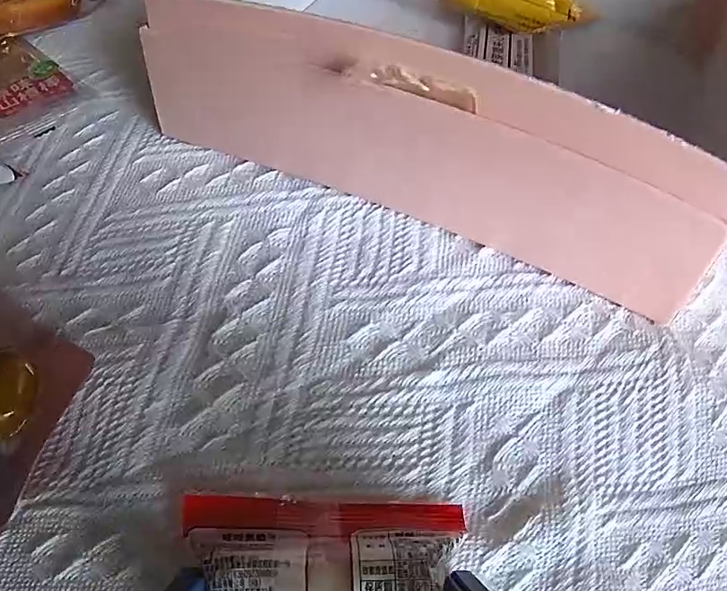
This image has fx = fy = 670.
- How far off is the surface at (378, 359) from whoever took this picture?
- 19.6 cm, roughly.
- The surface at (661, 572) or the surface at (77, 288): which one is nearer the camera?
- Going with the surface at (661, 572).
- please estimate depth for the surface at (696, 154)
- 15.9 cm from the camera.
